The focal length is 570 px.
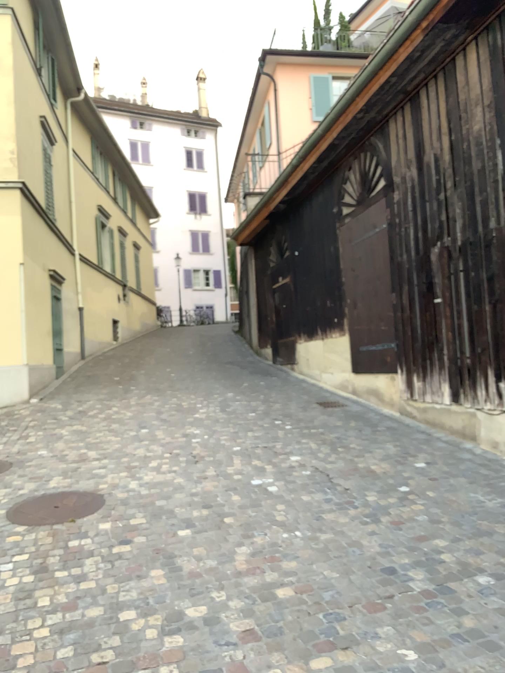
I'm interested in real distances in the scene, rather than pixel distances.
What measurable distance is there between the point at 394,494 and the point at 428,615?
5.80 ft

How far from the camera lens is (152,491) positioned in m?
4.77

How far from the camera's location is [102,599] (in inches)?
119

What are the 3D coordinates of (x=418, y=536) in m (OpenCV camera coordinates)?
(1.07, 1.31, 3.68)

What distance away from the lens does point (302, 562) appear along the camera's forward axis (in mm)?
3352

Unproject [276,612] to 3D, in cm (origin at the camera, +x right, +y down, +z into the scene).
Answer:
(11, 139, 283)

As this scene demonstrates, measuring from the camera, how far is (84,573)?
10.9 ft

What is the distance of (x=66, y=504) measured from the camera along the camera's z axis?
4.49 metres

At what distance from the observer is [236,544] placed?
3652 mm

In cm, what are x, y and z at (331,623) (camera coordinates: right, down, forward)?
(37, 138, 272)

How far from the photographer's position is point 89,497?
4660 millimetres

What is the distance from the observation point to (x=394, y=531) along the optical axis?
3773 millimetres

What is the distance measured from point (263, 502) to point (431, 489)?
1.38m

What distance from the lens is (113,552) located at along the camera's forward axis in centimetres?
359
